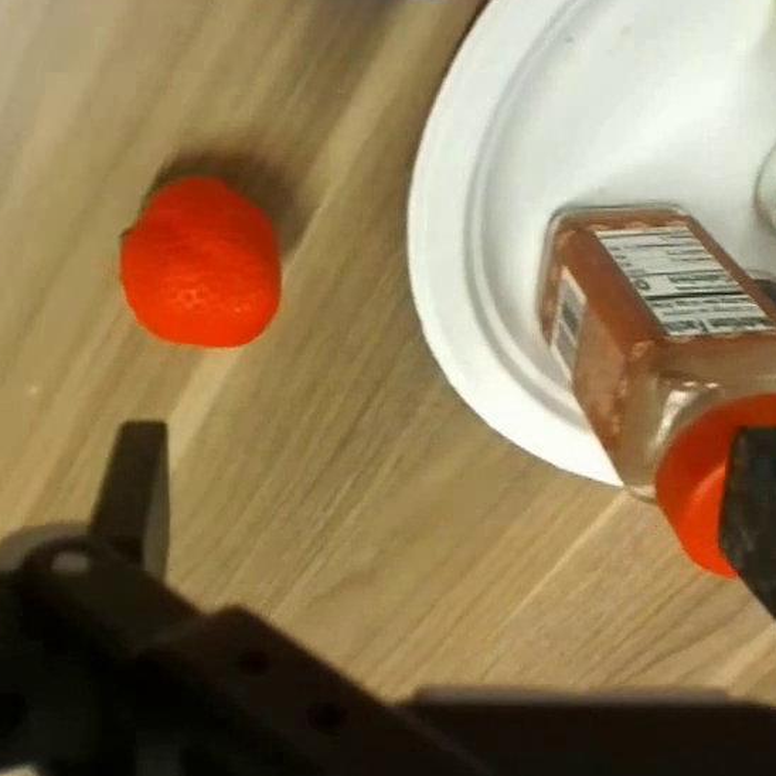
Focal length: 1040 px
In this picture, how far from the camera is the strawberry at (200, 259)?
26.1 centimeters
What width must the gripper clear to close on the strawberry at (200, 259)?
4.3 centimeters
